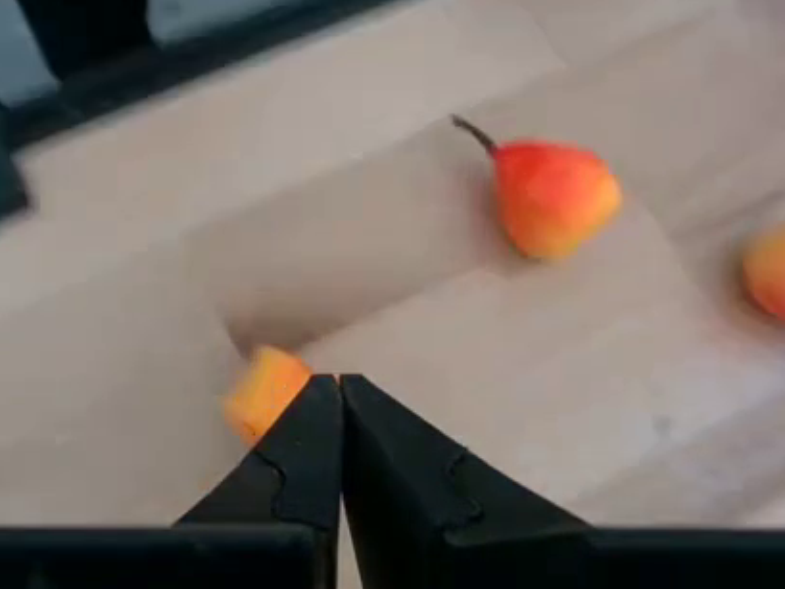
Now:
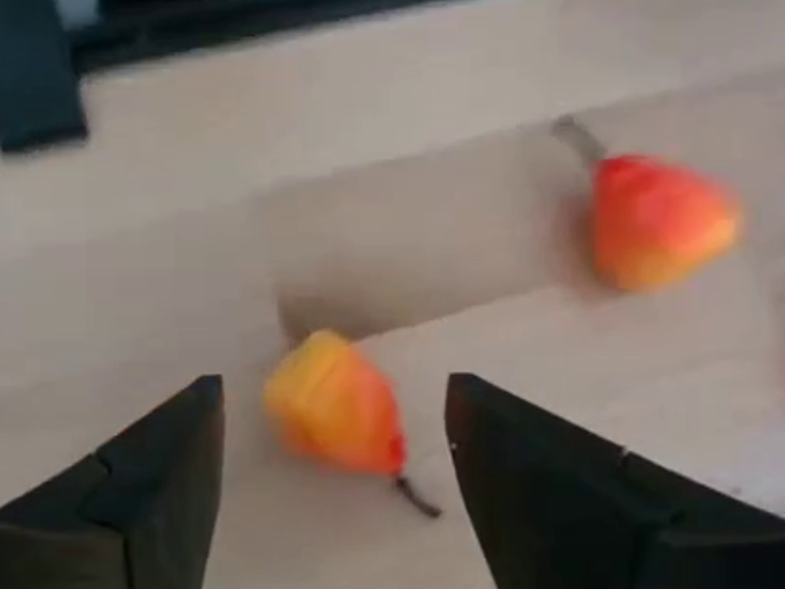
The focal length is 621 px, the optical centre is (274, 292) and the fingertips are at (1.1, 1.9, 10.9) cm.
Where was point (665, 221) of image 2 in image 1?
[556, 196]
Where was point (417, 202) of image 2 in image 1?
[339, 212]
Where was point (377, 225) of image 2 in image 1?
[304, 239]
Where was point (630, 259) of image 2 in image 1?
[535, 233]
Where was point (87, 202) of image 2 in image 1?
[41, 266]
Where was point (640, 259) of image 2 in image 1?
[543, 232]
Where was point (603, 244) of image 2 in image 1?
[510, 222]
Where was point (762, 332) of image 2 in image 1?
[671, 275]
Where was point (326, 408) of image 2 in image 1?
[274, 414]
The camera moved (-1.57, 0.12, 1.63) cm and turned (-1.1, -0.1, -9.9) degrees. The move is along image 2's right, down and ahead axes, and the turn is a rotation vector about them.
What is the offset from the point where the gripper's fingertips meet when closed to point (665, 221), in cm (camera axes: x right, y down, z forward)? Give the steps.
In image 1: (556, 196)
Lens distortion: small
Without the rotation = (556, 196) rotated by (1.1, 0.1, 9.9) degrees = (571, 234)
Shift in x = 571 - 665 = -94 px
Pixels from centre = 571 - 274 = 297 px
Depth = (focal length * move right - pixels from centre * move ahead) / shift = (621 * (-1.57) - 297 * 1.63) / (-94) = (-974.97 - 484.11) / (-94) = -1459.08 / (-94) = 15.5 cm
Right of the camera = (x - centre x) * depth / focal length = (665 - 274) * 15.5 / 621 = 9.8 cm
Down from the camera = (y - centre y) * depth / focal length = (221 - 292) * 15.5 / 621 = -1.8 cm
Offset = (right, down, depth) - fingertips = (9.8, -1.8, 15.5) - (1.1, 1.9, 10.9) = (8.7, -3.7, 4.6) cm
Between the fingers? no
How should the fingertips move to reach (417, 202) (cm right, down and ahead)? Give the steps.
In image 1: (339, 212)
Lens distortion: small
Without the rotation = (339, 212) rotated by (1.1, 0.1, 9.9) degrees = (354, 212)
Shift in x = 354 - 417 = -63 px
Pixels from centre = 354 - 274 = 80 px
Depth = (focal length * move right - pixels from centre * move ahead) / shift = (621 * (-1.57) - 80 * 1.63) / (-63) = (-974.97 - 130.4) / (-63) = -1105.37 / (-63) = 17.5 cm
Right of the camera = (x - centre x) * depth / focal length = (417 - 274) * 17.5 / 621 = 4.0 cm
Down from the camera = (y - centre y) * depth / focal length = (202 - 292) * 17.5 / 621 = -2.5 cm
Offset = (right, down, depth) - fingertips = (4.0, -2.5, 17.5) - (1.1, 1.9, 10.9) = (2.9, -4.4, 6.6) cm
Between the fingers? no
